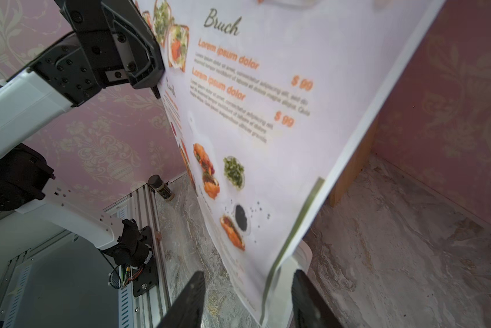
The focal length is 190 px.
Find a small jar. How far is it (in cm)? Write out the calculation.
Position in the image: (156, 182)
Opposite edges: (150, 177), (172, 198)
Size in the image = √((172 − 150)² + (198 − 177)²) = 30 px
Actual size ≈ 11.0 cm
Distance from the camera = focal length × actual size / size in the image = 190 × 11.0 / 30 = 69.7 cm
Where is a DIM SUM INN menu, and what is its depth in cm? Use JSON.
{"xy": [281, 75], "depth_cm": 6.5}
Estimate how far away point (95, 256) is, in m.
0.67
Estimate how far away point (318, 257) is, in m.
0.48
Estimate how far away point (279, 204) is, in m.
0.08
